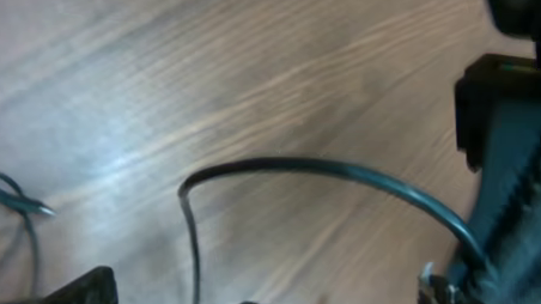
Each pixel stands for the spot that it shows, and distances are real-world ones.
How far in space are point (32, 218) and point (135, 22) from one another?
18.5cm

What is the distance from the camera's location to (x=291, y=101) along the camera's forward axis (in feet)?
1.352

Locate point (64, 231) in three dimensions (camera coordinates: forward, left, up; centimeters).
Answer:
(30.1, 16.0, -6.2)

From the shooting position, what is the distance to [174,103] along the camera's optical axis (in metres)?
0.355

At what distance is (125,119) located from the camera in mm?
333

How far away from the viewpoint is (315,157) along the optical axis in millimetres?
414

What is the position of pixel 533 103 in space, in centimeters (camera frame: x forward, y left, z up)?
(14.0, -9.6, 1.8)

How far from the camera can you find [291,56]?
42.0cm

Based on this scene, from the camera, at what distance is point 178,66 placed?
36.1 centimetres

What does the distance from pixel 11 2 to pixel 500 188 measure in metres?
0.357

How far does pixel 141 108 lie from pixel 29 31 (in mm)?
104

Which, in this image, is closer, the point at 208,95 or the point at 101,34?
the point at 101,34

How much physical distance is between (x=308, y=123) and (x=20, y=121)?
0.859 feet

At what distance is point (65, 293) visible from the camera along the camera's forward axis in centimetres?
7.6

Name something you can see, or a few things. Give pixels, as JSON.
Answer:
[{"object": "strand", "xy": [307, 166]}]

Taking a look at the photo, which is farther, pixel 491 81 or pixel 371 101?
pixel 371 101

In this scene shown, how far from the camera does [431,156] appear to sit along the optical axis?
499 millimetres

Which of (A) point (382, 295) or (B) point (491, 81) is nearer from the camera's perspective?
(B) point (491, 81)
